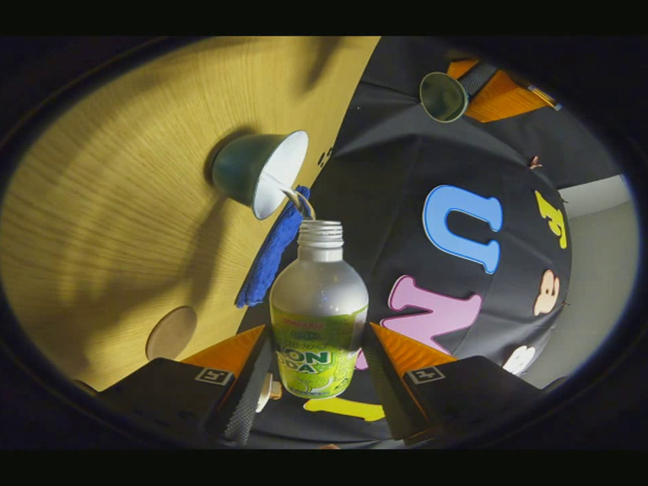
[INFO] viewer distance to the coaster at x=173, y=332: 14 cm
[INFO] sensor-to-point at x=254, y=251 distance: 37 cm
[INFO] the point at x=274, y=339 depth (from camera): 13 cm
[INFO] depth of the point at x=379, y=242: 56 cm
